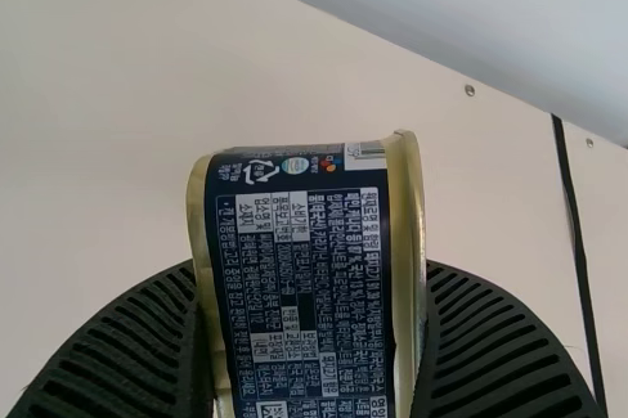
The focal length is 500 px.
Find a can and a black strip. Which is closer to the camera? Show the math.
Can: at (308, 239), depth ≈ 10.6 cm
Black strip: at (582, 272), depth ≈ 64.1 cm
Depths: 10.6 < 64.1
Answer: can
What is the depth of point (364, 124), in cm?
46.7
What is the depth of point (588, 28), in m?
0.573
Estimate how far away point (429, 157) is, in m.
0.511
